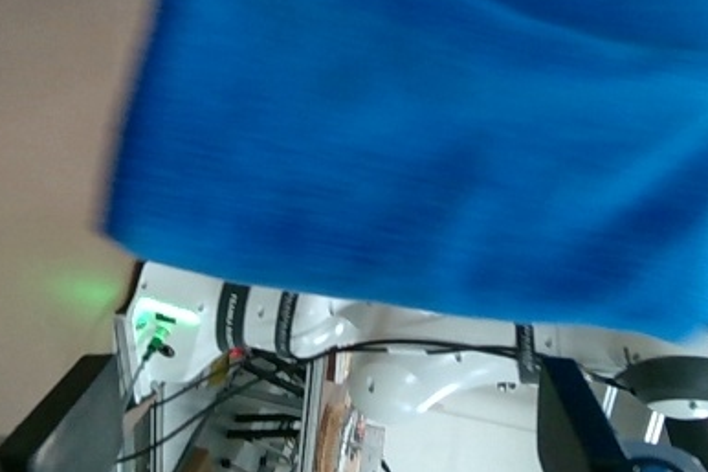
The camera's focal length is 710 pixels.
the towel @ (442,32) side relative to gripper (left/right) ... right
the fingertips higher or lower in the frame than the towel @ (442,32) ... lower
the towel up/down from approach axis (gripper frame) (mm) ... up: 84
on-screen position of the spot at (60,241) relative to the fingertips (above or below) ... above
